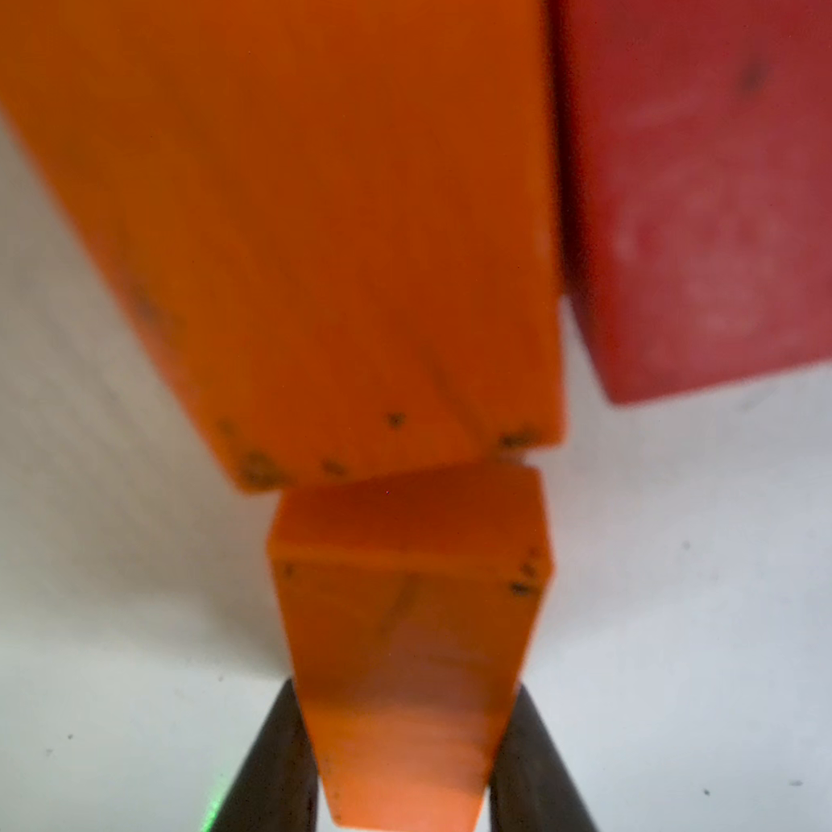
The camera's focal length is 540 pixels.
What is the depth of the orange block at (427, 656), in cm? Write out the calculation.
Physical span ≈ 2.9 cm
Edge pixels: (295, 675), (526, 642)
Span in pixels = √((526 - 295)² + (675 - 642)²) = 233 px
Distance from the camera = focal length × physical span / span in pixels = 540 × 2.9 / 233 = 6.7 cm
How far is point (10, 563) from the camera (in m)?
0.078
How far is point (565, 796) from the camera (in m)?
0.068
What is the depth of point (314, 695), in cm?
7.2
